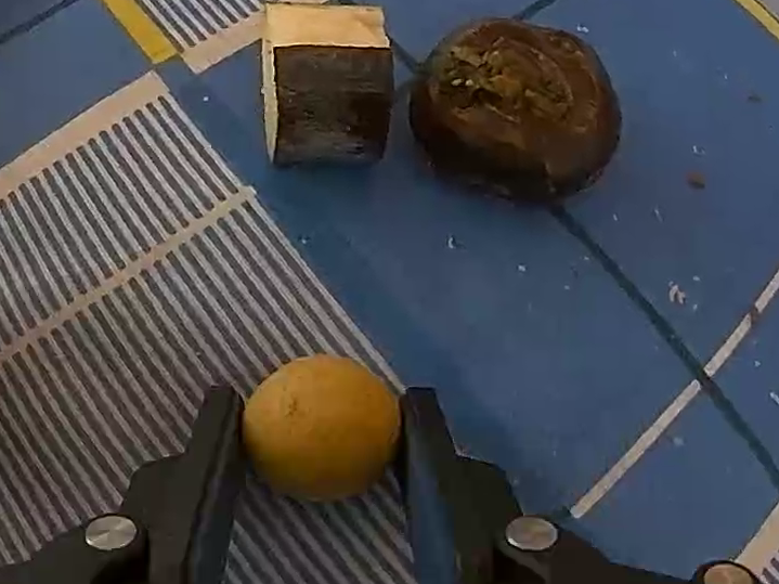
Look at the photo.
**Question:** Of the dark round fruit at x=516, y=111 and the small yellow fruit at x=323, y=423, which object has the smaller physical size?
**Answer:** small yellow fruit

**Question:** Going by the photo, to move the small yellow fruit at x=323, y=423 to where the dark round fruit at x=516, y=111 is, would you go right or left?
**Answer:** right

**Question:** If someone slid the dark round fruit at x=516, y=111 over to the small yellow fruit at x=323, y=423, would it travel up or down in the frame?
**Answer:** down

